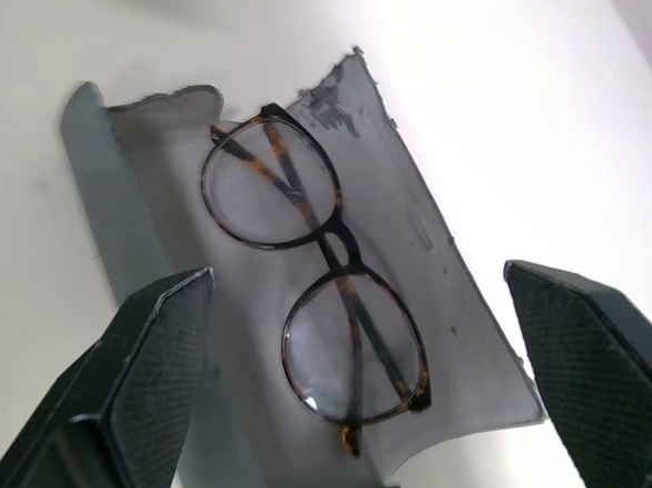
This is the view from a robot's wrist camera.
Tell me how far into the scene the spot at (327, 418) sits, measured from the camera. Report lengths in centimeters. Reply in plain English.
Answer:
Estimated at 15.1 cm.
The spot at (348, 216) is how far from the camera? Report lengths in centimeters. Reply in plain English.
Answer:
Somewhere near 18.0 cm.
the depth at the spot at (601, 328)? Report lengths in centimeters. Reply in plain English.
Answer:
I'd estimate 6.8 cm.
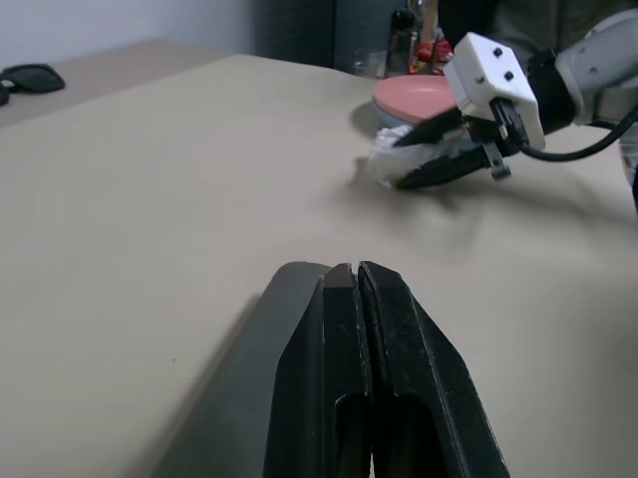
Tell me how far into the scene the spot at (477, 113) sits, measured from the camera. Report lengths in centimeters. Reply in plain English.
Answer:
Estimated at 24.8 cm.
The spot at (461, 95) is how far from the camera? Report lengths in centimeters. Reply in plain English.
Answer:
Somewhere near 25.1 cm.
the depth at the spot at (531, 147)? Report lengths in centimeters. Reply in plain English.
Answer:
I'd estimate 25.1 cm.
